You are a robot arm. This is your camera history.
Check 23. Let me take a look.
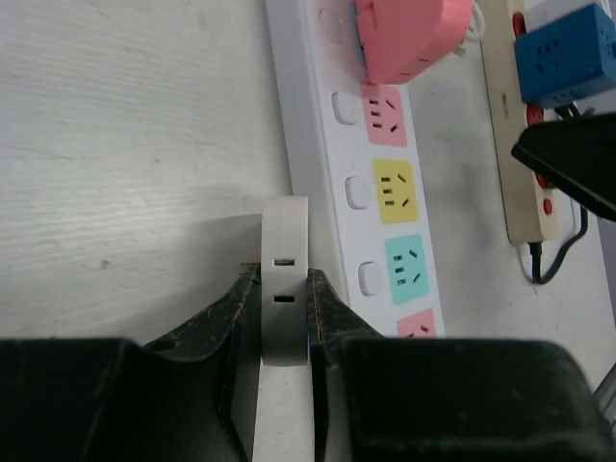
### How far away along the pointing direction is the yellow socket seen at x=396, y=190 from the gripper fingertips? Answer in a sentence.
I'd say 0.065 m.

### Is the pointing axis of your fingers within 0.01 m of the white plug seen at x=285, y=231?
no

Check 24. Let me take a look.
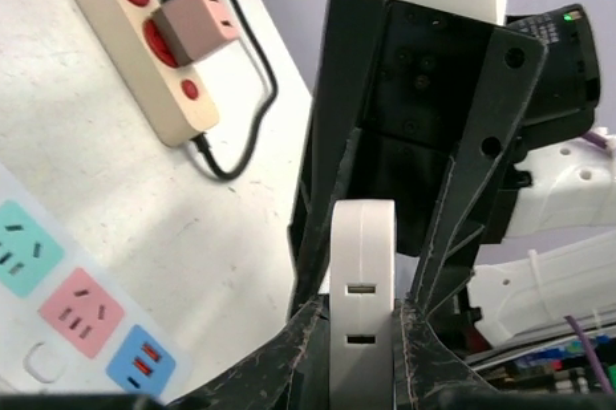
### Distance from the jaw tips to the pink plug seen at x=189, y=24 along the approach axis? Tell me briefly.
Close to 0.267 m.

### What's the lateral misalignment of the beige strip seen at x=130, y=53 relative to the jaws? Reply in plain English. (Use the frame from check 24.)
0.172 m left to line up with the beige strip seen at x=130, y=53.

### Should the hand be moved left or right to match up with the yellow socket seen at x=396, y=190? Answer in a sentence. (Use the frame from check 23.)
It's right for the yellow socket seen at x=396, y=190.

